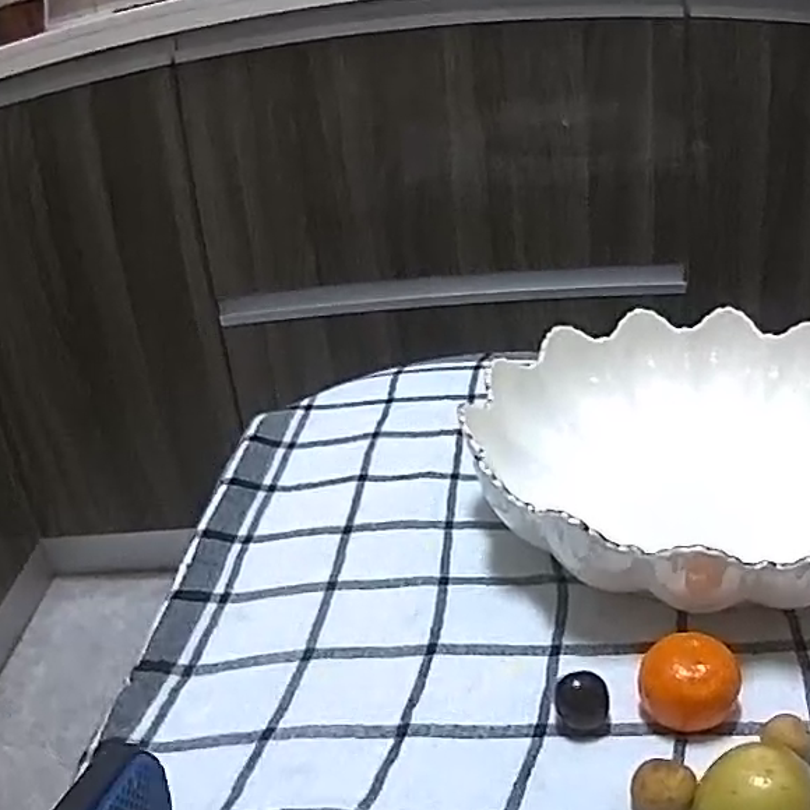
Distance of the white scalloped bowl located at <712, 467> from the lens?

53.2 cm.

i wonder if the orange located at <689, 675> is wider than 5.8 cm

No.

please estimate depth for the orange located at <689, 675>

That's 34.7 cm.

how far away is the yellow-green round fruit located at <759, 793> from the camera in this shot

Somewhere near 28.3 cm.

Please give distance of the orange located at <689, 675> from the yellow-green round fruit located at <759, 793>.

Straight line: 7.3 cm.

